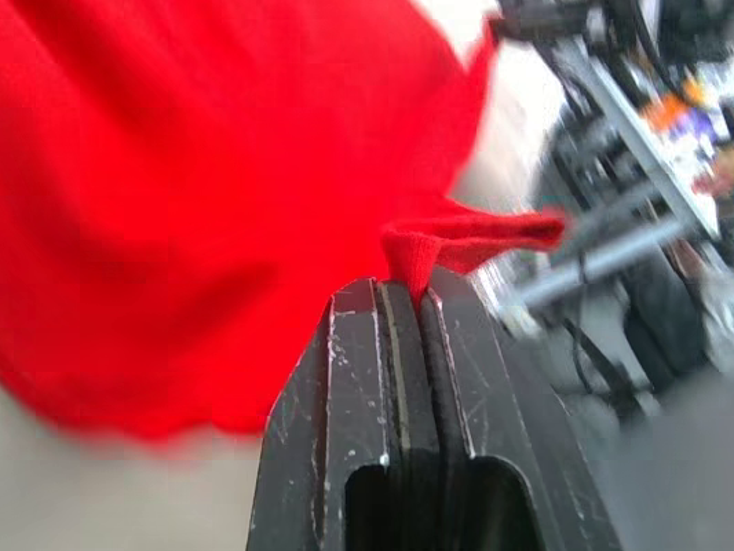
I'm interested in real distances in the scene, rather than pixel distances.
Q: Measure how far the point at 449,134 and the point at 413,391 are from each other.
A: Approximately 26 centimeters
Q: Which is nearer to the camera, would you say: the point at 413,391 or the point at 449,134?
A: The point at 413,391
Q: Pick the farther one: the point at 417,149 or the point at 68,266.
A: The point at 417,149
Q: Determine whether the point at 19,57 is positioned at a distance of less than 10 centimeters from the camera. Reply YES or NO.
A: NO
